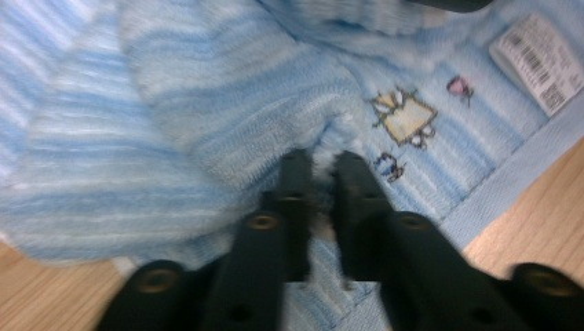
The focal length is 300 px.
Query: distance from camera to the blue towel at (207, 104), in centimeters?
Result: 11.8 centimeters.
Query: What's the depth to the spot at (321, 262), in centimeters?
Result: Roughly 10.4 centimeters.
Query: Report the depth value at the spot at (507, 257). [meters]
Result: Approximately 0.120 meters.
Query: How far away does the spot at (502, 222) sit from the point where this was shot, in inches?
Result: About 4.8 inches.
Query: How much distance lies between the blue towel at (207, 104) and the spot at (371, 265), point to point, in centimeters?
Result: roughly 8.4 centimeters
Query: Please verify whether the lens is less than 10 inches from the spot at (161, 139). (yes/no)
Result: yes
